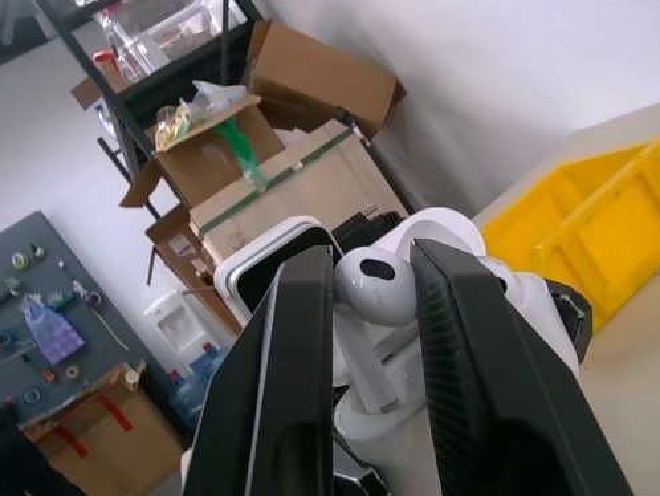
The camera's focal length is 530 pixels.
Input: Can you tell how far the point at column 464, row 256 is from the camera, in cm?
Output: 8.9 centimeters
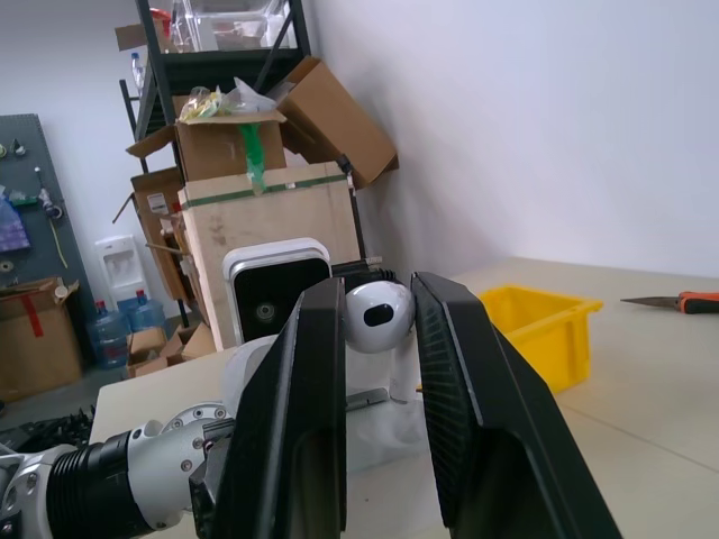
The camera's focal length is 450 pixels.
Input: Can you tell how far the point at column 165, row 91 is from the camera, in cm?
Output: 116.9 centimeters
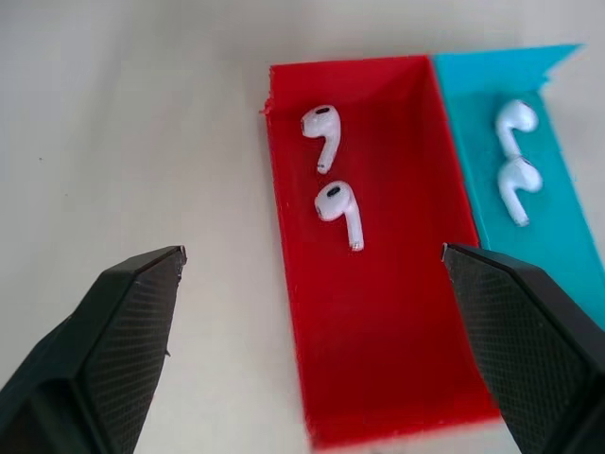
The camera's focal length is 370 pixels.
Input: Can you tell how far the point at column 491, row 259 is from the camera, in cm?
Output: 8.0 centimeters
